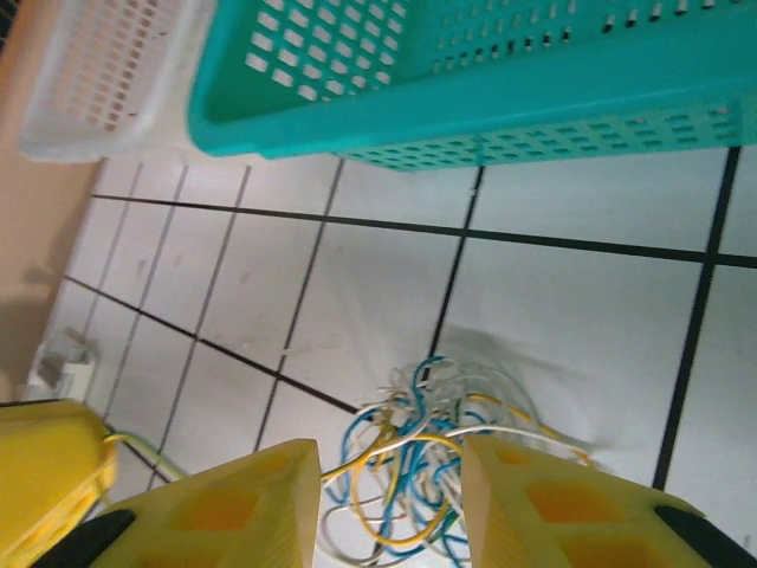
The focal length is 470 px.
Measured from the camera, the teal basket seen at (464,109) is 0.111 m away.
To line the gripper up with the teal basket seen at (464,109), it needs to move 0.018 m right.
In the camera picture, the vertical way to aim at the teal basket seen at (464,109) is up.
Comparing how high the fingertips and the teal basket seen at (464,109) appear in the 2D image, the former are lower.
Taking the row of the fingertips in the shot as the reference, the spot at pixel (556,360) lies above it.
